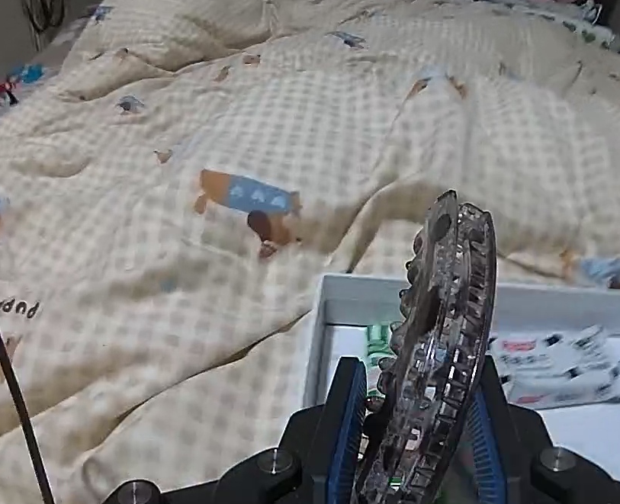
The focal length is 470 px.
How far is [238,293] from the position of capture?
0.282 meters

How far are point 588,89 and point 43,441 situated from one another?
87.6cm

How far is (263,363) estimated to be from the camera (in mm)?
253

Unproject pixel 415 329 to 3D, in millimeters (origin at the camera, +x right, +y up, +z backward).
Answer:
(25, -18, -108)

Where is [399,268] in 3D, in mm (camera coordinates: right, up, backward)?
(59, -11, -307)

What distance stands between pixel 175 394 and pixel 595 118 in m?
0.423

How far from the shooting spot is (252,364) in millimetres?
250

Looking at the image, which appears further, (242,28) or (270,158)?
(242,28)

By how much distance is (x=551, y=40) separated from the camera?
75.1cm

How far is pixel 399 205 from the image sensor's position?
0.318 metres

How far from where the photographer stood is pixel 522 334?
253 mm

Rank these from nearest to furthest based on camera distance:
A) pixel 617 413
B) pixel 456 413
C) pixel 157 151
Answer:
pixel 456 413
pixel 617 413
pixel 157 151

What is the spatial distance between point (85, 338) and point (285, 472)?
19.2 cm

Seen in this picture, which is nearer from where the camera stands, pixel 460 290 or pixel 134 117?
pixel 460 290

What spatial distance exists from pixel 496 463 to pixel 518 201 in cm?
26.9

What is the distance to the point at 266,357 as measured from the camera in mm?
257

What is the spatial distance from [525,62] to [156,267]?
70.2 centimetres

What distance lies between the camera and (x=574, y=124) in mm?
355

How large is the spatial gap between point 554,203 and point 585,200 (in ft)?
0.128

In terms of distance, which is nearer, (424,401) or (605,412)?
(424,401)

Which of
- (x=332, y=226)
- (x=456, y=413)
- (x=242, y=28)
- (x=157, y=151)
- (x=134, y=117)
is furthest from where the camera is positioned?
(x=242, y=28)

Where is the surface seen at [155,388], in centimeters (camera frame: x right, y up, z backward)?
(-8.0, -6.7, -22.2)

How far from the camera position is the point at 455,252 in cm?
11.5
